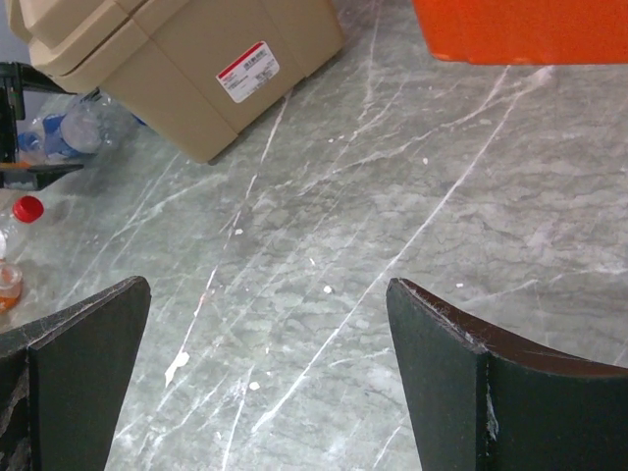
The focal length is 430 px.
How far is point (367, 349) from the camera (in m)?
0.30
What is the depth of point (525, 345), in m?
0.09
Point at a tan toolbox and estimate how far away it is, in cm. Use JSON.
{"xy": [197, 61], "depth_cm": 36.2}
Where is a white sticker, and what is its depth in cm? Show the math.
Location: (254, 68)
Opposite edges: (226, 90), (273, 54)
Span in pixels = √((273 − 226)² + (90 − 54)²) = 59 px
True span ≈ 5.6 cm
Depth = focal length × true span ÷ span in pixels = 430 × 5.6 ÷ 59 = 40.8 cm
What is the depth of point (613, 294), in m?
0.25
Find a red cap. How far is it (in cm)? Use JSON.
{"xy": [26, 210], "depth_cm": 52.5}
